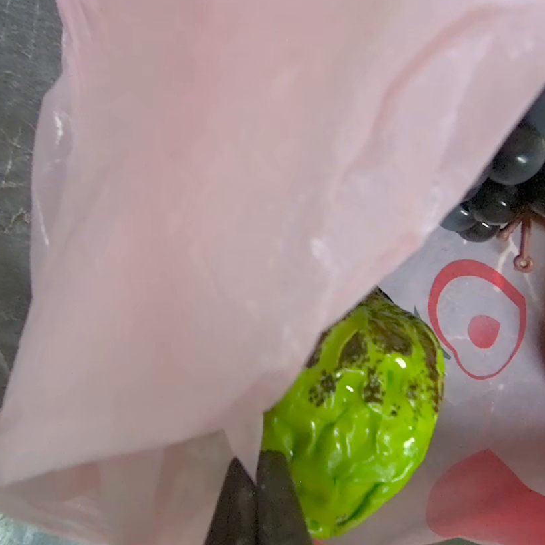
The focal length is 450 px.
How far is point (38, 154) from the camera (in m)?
0.148
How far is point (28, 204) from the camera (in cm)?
14.6
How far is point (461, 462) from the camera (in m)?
0.180
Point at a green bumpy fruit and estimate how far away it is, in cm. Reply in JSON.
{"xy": [350, 425], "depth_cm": 10.4}
